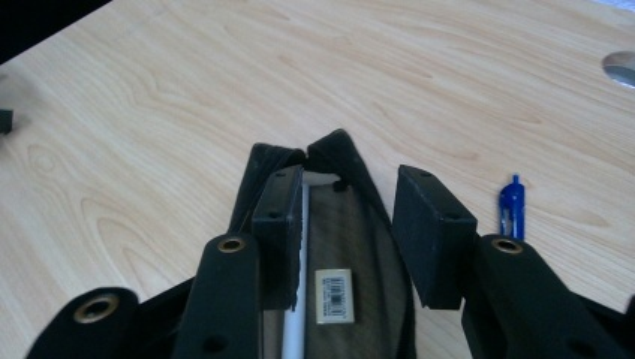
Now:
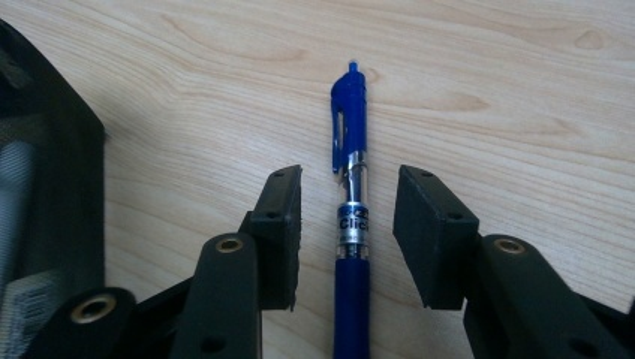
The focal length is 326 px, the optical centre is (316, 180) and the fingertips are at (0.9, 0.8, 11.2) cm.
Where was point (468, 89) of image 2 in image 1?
[595, 209]
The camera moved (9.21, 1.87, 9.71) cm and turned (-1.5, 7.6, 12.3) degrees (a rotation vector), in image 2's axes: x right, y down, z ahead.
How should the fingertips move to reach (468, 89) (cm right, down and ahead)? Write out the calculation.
In image 1: (595, 209)
Lens distortion: small
Without the rotation = (595, 209) rotated by (1.5, -7.6, -12.3) degrees = (527, 148)
Disparity in x = 527 - 468 = 59 px
Pixels from centre = 527 - 316 = 211 px
Depth = (focal length * move right - pixels from centre * move ahead) / disparity = (326 * 9.21 - 211 * 9.71) / 59 = (3002.46 - 2048.81) / 59 = 953.65 / 59 = 16.2 cm
Right of the camera = (x - centre x) * depth / focal length = (468 - 316) * 16.2 / 326 = 7.6 cm
Down from the camera = (y - centre y) * depth / focal length = (89 - 180) * 16.2 / 326 = -4.5 cm
Offset = (right, down, depth) - fingertips = (7.6, -4.5, 16.2) - (0.9, 0.8, 11.2) = (6.7, -5.3, 5.0) cm
Between the fingers? no
